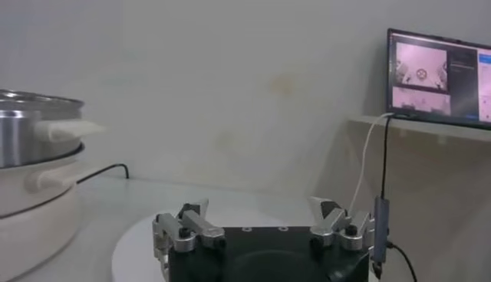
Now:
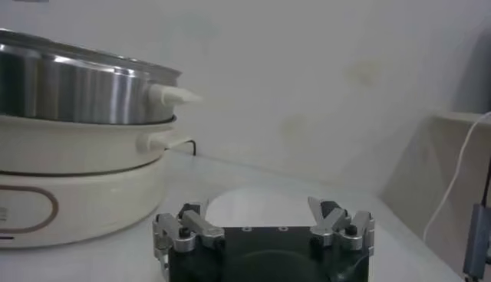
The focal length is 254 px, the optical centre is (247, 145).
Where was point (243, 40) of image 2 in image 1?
[166, 60]
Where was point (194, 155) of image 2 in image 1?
[127, 178]
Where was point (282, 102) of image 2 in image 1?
[211, 118]
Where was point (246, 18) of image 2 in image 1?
[167, 39]
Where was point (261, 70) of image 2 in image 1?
[188, 89]
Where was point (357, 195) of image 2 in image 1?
[290, 199]
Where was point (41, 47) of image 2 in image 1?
out of view
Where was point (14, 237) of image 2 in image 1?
out of view
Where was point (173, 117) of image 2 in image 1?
[80, 148]
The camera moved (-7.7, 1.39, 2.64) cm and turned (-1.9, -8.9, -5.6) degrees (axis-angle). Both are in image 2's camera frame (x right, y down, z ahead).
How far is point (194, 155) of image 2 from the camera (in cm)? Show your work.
Match in image 1: (127, 178)
Lens distortion: small
With the camera's turn undone = (127, 178) rotated by (1.9, 8.9, 5.6) degrees = (170, 159)
Disparity in x = 170 − 194 = -24 px
Pixels from centre = 170 − 247 = -77 px
Depth = (focal length × move right − pixels from centre × move ahead) / disparity = (254 × (-7.7) − (-77) × 2.64) / (-24) = (-1955.8 − (-203.28)) / (-24) = -1752.52 / (-24) = 73.0 cm
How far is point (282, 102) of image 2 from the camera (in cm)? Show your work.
Match in image 1: (211, 118)
Lens distortion: small
With the camera's turn undone = (211, 118) rotated by (1.9, 8.9, 5.6) degrees = (254, 108)
Disparity in x = 254 − 282 = -28 px
Pixels from centre = 254 − 247 = 7 px
Depth = (focal length × move right − pixels from centre × move ahead) / disparity = (254 × (-7.7) − 7 × 2.64) / (-28) = (-1955.8 − 18.48) / (-28) = -1974.28 / (-28) = 70.5 cm
